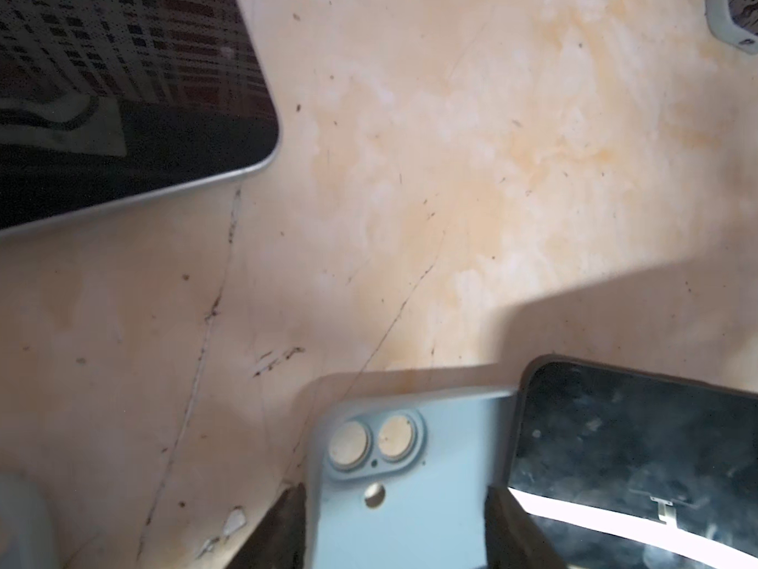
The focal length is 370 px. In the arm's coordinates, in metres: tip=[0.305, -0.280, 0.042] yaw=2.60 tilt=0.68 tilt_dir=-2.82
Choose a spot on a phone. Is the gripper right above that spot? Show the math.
Phone: at (688, 457)
Spot straight below the gripper: (348, 466)
Gap right in the picture ≈ 0.114 m
Gap up in the picture ≈ -0.003 m
Picture right, in the arm's axes = (cos(yaw), sin(yaw)) = (cos(2.60), sin(2.60)) = (-0.857, 0.516)
Picture up, in the arm's axes = (-sin(yaw), cos(yaw)) = (-0.516, -0.857)
Move = gap right × picture right + gap up × picture up = 0.114 × (-0.857, 0.516) + (-0.003) × (-0.516, -0.857) = (-0.096, 0.061) m
Goal = tip + move = (0.305, -0.280) + (-0.096, 0.061) = (0.209, -0.219) m
Length of the move = √((-0.096)² + 0.061²) = 0.114 m
Lined up (within 0.02 m)? 0.114 ≥ 0.02, so no
